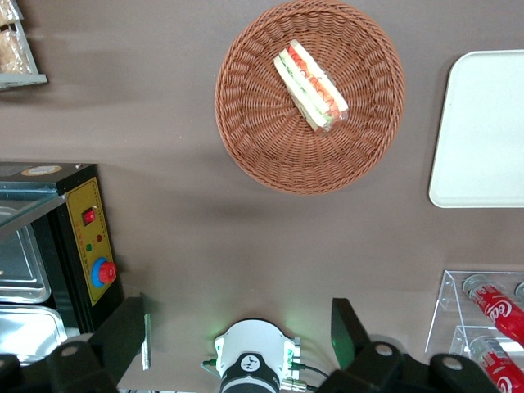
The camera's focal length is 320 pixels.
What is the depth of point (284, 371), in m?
0.662
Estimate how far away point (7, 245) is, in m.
0.547
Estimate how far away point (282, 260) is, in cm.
66.7
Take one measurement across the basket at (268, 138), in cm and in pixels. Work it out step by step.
Physical span: about 28.7 cm
Opposite edges: (215, 97), (403, 97)
Span in pixels = 403 - 215 = 188 px
